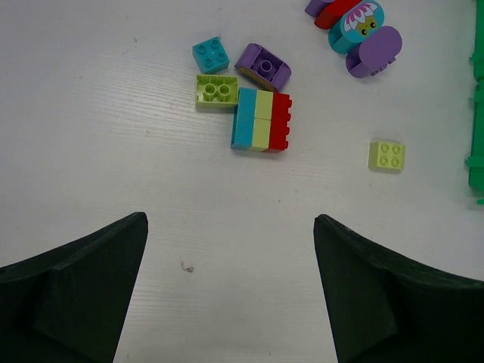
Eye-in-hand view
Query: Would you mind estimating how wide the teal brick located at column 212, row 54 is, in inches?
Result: 1.3
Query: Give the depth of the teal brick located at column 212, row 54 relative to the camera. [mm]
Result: 327
